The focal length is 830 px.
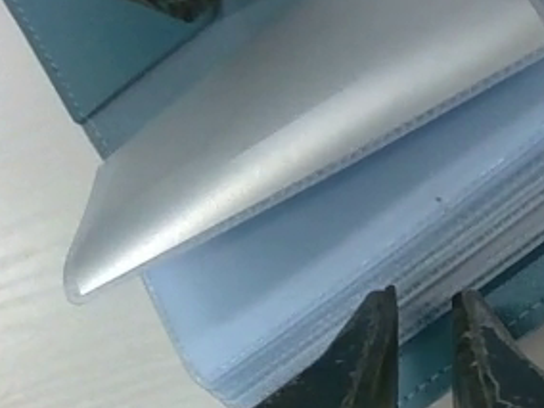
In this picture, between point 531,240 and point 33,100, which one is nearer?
point 531,240

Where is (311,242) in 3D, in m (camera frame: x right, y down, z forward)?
(0.008, 0.008, 0.165)

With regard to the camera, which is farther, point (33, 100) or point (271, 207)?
point (33, 100)

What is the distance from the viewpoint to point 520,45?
14.1 cm

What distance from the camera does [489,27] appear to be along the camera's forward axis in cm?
14.2

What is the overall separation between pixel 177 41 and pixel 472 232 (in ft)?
0.283

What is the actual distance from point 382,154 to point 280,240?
1.07 inches

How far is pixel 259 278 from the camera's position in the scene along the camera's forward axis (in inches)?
6.72

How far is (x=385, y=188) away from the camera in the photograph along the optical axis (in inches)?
6.25

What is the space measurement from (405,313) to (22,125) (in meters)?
0.112

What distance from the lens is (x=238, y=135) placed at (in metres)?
0.164

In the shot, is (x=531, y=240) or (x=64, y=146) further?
(x=64, y=146)

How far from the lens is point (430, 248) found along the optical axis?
0.510 feet

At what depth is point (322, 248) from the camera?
0.538ft

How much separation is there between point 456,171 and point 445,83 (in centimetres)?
1.7

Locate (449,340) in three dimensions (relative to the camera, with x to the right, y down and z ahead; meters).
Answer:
(0.036, 0.027, 0.164)

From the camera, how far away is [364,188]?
16.1 centimetres
